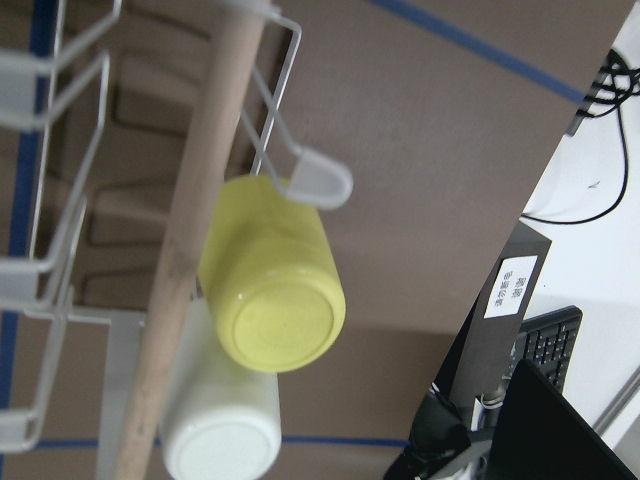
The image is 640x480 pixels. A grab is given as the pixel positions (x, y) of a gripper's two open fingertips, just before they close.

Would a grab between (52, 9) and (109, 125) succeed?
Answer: No

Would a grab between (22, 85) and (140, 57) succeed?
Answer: Yes

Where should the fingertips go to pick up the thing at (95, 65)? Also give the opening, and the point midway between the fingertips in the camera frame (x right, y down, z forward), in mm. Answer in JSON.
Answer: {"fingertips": [[50, 118], [120, 32]], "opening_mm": 63, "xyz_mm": [-132, -91, 257]}

